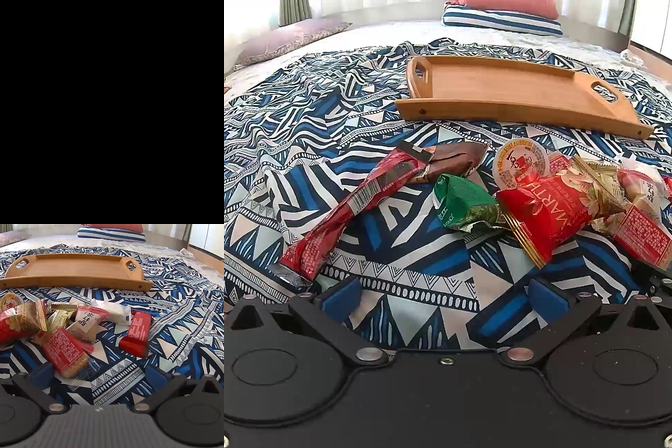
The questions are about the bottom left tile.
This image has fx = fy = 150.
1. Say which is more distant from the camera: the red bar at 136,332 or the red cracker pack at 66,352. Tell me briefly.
Looks like the red bar.
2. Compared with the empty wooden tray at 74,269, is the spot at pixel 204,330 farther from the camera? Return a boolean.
False
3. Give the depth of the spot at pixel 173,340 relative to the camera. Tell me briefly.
Maybe 19.2 cm.
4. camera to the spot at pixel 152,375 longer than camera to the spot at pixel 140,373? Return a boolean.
False
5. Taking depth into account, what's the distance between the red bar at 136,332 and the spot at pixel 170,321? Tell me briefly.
approx 9.5 cm
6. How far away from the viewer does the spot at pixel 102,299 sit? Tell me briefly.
Roughly 27.2 cm.
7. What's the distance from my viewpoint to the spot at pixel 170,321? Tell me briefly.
Looks like 24.1 cm.
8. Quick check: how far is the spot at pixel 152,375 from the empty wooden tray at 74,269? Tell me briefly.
35.6 cm or so.
